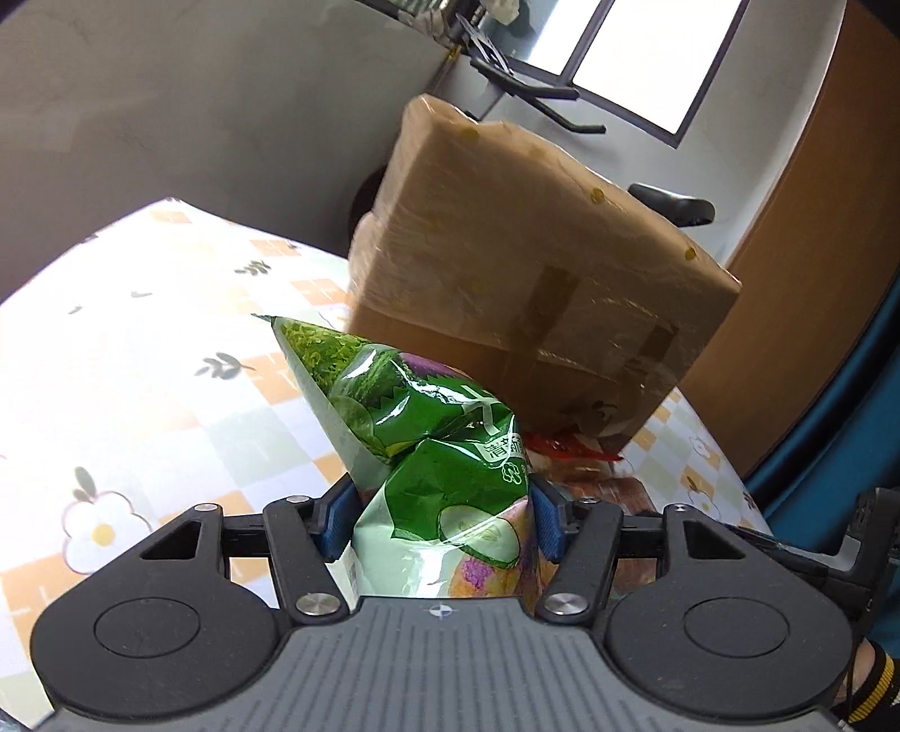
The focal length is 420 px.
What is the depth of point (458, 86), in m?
1.35
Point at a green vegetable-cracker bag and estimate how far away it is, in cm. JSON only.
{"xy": [417, 433], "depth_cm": 11.6}
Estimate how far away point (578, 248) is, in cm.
25.9
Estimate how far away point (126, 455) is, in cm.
20.3
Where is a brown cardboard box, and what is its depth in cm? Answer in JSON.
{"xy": [498, 260], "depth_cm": 26.3}
